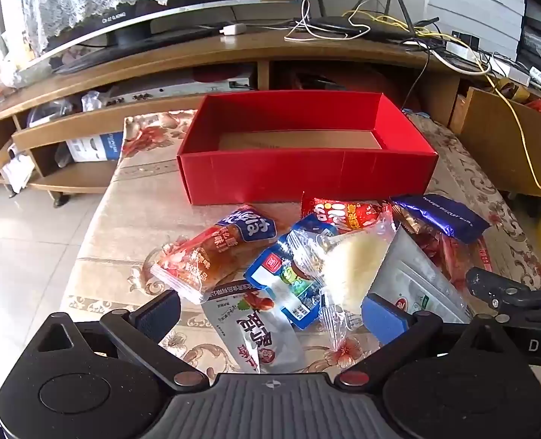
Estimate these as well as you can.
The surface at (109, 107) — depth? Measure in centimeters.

~46.8 centimeters.

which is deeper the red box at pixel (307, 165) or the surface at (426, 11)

The surface at (426, 11).

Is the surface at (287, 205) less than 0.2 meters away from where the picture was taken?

No.

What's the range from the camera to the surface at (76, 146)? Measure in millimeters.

~644 millimeters.

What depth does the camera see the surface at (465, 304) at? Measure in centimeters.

~18.1 centimeters.

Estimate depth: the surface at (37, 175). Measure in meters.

~0.652 meters.

